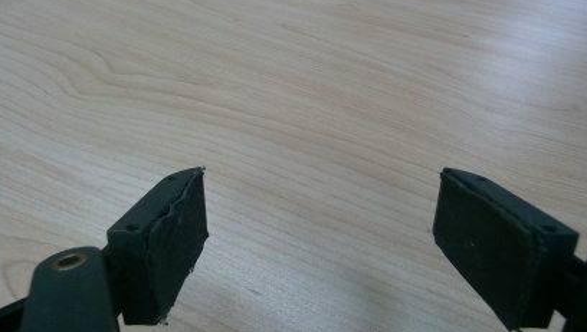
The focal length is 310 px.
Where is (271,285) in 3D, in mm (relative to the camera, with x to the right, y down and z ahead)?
(-9, 47, 124)

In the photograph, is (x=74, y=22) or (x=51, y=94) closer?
(x=51, y=94)

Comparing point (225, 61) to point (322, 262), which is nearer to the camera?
point (322, 262)

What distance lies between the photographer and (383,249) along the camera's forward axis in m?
0.136

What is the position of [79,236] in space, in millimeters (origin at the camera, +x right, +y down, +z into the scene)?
(-91, 30, 132)

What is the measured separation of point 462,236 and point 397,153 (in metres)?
0.091

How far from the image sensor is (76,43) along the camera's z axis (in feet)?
0.719

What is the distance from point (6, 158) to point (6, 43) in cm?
11.5

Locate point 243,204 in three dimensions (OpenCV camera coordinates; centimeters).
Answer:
(-2.3, 1.8, 14.6)

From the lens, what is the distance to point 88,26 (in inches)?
9.19

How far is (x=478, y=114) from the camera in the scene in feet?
0.635

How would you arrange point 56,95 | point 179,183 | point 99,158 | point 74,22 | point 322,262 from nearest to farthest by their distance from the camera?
point 179,183, point 322,262, point 99,158, point 56,95, point 74,22

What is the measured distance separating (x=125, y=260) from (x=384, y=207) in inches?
4.55

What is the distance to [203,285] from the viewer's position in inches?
4.83

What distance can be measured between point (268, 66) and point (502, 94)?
0.520 feet

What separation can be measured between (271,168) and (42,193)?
0.107 m

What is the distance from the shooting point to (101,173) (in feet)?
0.502

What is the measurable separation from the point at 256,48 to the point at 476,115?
6.07 inches

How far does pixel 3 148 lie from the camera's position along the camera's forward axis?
0.523ft

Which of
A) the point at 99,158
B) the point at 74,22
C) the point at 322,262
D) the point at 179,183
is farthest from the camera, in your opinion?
the point at 74,22

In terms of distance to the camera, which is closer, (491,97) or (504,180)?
(504,180)

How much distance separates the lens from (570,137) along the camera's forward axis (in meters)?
0.185

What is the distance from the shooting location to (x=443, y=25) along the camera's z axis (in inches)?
10.29
